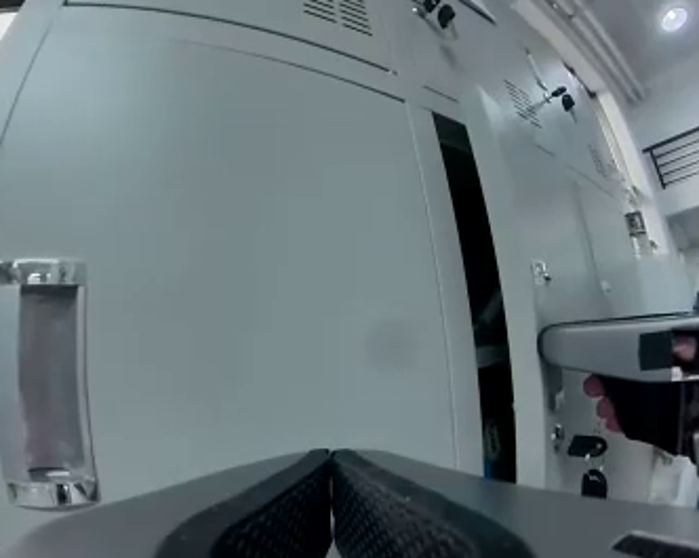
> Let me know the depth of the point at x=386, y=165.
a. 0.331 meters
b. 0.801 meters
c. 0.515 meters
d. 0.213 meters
d
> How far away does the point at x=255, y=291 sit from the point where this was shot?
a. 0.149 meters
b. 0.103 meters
a
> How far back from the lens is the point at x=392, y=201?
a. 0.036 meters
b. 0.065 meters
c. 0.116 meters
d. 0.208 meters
d
